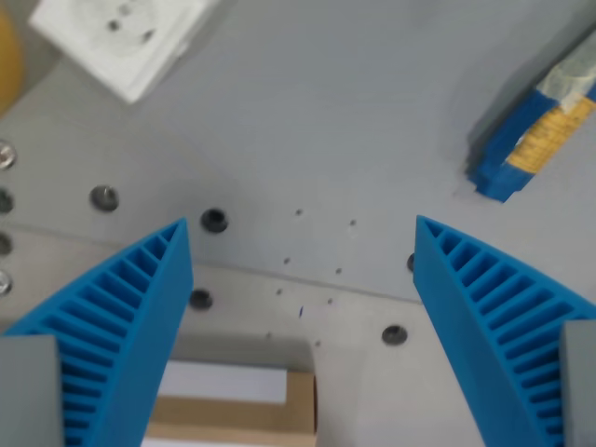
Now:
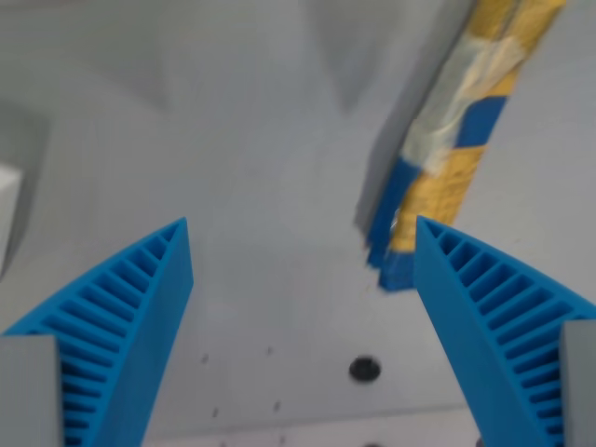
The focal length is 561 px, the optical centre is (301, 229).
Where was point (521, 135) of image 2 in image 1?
out of view
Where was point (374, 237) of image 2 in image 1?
[492, 149]
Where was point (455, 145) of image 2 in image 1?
[586, 95]
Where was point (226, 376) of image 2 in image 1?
[310, 233]
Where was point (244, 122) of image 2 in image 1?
[422, 21]
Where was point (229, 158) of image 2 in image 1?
[396, 48]
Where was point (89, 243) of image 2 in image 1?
[251, 81]
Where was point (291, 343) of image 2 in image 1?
[374, 221]
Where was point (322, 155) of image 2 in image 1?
[469, 72]
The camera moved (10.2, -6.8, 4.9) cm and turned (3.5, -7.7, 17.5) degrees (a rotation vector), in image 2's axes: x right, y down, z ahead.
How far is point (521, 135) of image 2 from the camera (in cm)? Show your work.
Match in image 1: out of view, so can't triangulate
Depth by eye ≈ 27.0 cm
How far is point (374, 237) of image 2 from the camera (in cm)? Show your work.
Match in image 1: (492, 149)
Lens distortion: small
Without the rotation = (492, 149) rotated by (-3.5, 7.7, -17.5) degrees = (547, 112)
Parallax in x = 547 - 374 = 173 px
Pixels from centre = 547 - 301 = 246 px
Depth = (focal length * move right - pixels from centre * move ahead) / parallax = (561 * 10.2 - 246 * 4.9) / 173 = (5722.2 - 1205.4) / 173 = 4516.8 / 173 = 26.1 cm
